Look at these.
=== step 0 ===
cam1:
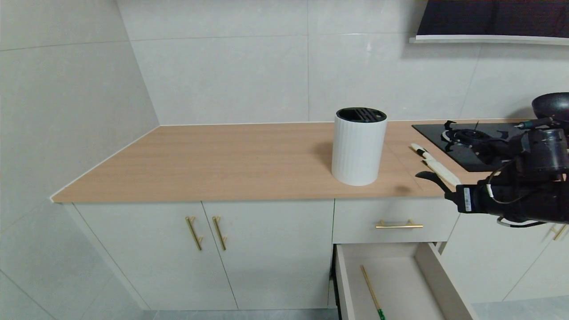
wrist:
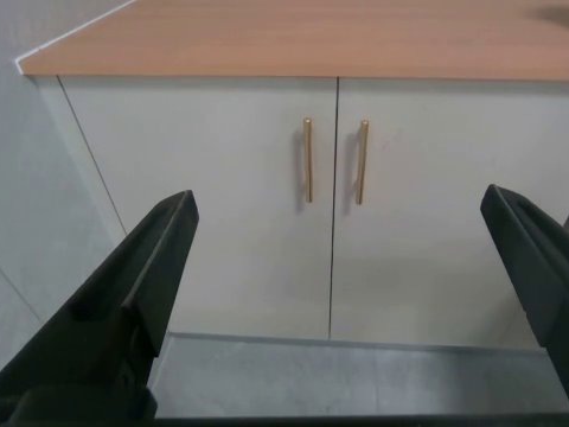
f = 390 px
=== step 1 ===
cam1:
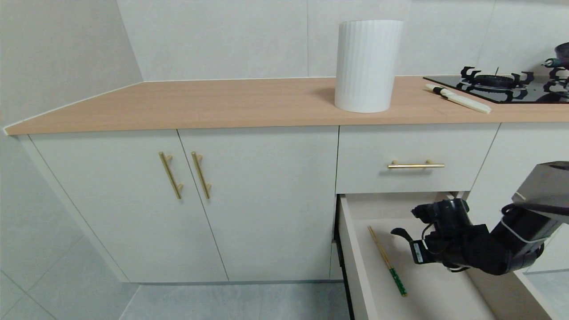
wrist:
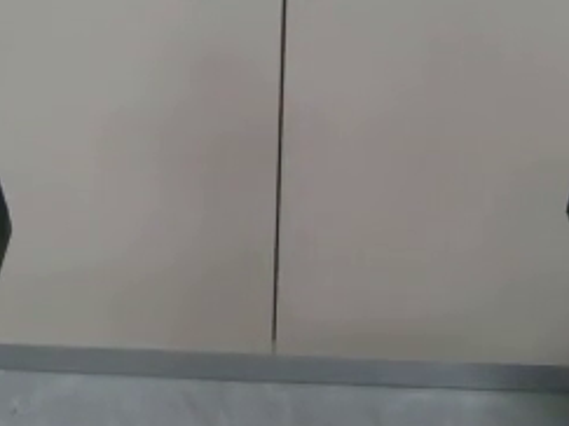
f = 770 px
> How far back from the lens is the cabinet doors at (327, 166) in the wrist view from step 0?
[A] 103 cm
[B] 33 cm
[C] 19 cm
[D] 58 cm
[D] 58 cm
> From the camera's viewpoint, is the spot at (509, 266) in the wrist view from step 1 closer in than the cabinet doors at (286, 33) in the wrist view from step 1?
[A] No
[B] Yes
[A] No
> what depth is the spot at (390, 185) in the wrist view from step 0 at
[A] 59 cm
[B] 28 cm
[A] 59 cm
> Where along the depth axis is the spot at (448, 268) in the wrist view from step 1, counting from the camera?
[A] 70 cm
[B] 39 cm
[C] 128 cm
[A] 70 cm
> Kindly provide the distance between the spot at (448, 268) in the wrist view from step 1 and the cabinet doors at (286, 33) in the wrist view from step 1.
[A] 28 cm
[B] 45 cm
[A] 28 cm
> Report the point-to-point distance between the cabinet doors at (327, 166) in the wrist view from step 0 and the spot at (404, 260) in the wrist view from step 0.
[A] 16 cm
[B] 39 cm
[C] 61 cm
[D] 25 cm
[D] 25 cm
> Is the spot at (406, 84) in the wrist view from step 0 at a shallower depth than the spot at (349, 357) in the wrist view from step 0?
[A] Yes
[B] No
[A] Yes
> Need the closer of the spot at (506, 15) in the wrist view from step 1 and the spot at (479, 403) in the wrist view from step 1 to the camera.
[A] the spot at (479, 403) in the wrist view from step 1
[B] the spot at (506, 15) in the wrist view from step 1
[B] the spot at (506, 15) in the wrist view from step 1
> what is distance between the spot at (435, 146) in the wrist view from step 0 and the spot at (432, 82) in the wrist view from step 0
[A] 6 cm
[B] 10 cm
[B] 10 cm
